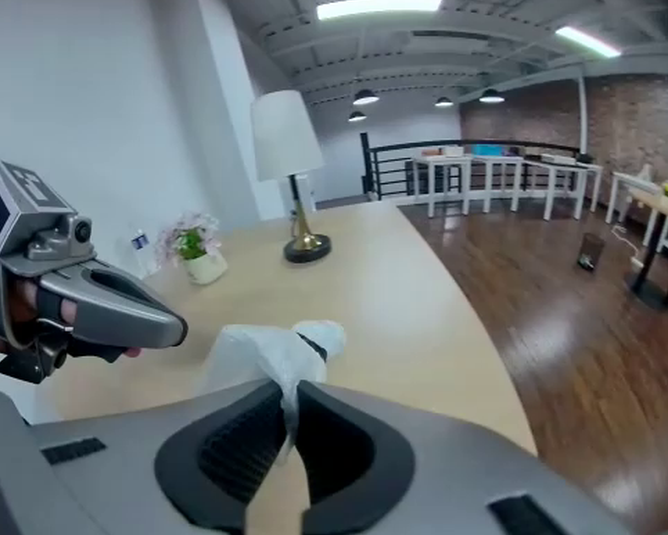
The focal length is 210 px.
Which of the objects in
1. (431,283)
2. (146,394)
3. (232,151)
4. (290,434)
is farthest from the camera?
(232,151)

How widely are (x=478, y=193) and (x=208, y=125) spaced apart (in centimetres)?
364.8

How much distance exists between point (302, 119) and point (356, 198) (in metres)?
4.109

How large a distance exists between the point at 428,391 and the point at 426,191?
3.750m

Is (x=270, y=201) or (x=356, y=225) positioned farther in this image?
(x=270, y=201)

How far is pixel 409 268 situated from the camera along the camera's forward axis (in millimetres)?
416

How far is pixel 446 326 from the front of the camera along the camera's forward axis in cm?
27.6

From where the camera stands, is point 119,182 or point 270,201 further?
point 270,201

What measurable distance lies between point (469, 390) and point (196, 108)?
157.4 centimetres

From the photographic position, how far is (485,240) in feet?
6.450

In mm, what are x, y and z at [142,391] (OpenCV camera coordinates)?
(-292, 196, 210)

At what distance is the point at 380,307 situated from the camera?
1.089 ft

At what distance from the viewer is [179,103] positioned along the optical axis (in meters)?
0.821

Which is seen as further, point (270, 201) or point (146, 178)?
point (270, 201)

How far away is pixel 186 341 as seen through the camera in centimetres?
30.6

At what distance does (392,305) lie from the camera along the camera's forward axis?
0.330 metres

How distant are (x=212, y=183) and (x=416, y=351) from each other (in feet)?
4.494

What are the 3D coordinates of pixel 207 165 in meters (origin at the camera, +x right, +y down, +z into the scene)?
(-0.749, -0.641, 1.064)

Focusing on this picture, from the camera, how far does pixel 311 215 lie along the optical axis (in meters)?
0.869

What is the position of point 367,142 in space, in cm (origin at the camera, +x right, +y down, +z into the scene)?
(70.7, -238.3, 374.0)

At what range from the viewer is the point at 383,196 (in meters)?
3.559

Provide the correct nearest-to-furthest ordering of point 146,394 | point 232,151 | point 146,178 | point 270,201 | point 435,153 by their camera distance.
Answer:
1. point 146,394
2. point 146,178
3. point 232,151
4. point 270,201
5. point 435,153

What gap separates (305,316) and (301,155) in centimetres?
31.1
